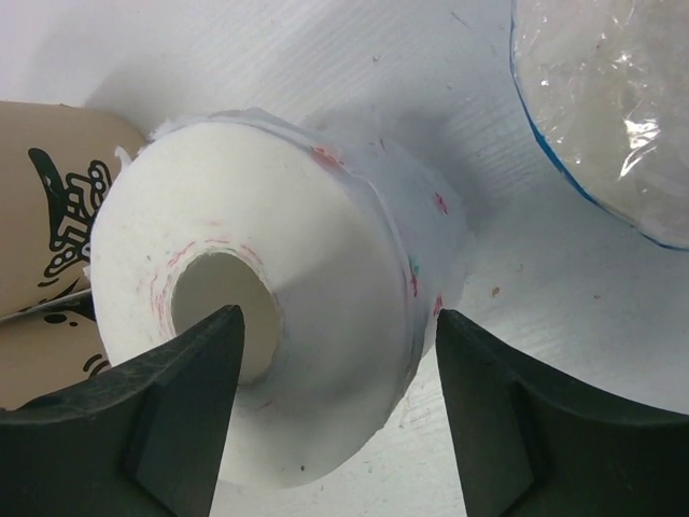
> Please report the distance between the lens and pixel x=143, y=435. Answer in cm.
7.1 centimeters
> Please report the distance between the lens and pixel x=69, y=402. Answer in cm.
7.3 centimeters
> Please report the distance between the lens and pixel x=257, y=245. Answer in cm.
12.5 centimeters
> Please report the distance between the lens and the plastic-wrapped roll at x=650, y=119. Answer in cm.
9.7 centimeters
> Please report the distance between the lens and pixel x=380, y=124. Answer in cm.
22.3 centimeters
